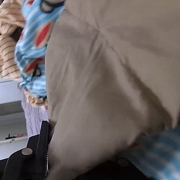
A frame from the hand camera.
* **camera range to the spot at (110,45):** 0.090 meters
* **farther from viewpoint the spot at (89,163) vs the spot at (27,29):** the spot at (27,29)
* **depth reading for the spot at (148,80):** 0.069 meters
